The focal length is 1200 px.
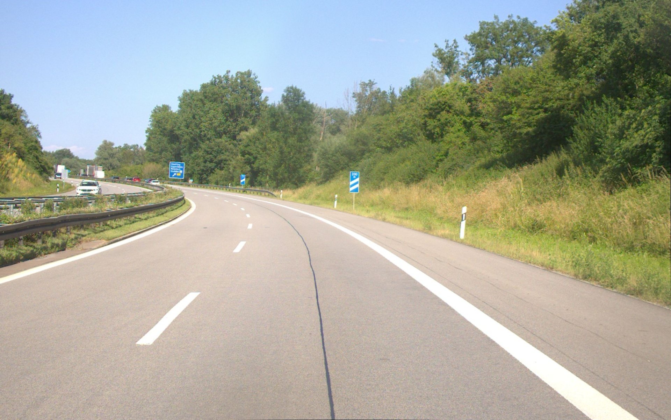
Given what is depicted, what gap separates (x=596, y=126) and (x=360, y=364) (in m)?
42.1

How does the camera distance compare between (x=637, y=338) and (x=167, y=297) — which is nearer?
(x=637, y=338)

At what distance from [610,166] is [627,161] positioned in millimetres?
8699

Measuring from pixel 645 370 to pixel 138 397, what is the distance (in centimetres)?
427

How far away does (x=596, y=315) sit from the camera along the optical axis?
48.1ft

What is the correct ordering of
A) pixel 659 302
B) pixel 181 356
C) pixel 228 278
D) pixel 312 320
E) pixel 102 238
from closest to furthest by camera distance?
1. pixel 181 356
2. pixel 312 320
3. pixel 659 302
4. pixel 228 278
5. pixel 102 238

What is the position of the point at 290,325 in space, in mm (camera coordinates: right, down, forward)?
(-478, 1351, 13583)

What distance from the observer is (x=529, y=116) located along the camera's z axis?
2357 inches

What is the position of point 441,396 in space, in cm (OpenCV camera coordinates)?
(81, 140, 890)

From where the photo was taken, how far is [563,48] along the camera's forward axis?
5186cm

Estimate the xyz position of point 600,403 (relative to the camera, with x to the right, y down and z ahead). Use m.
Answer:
(1.93, 1.42, 8.64)

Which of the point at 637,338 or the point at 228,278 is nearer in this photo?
the point at 637,338

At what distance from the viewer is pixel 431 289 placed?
18446 millimetres

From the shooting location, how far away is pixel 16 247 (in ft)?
84.0

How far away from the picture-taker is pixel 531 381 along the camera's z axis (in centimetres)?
961

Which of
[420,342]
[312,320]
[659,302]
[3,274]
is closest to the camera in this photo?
[420,342]

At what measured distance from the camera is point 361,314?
1475 centimetres

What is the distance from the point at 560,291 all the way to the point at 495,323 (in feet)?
15.1

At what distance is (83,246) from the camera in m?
31.2

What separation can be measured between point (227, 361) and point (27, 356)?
6.39 feet

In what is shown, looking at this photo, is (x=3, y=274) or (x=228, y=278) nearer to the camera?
(x=228, y=278)

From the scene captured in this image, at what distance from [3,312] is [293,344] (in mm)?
5088

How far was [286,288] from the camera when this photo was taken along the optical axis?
60.6 ft
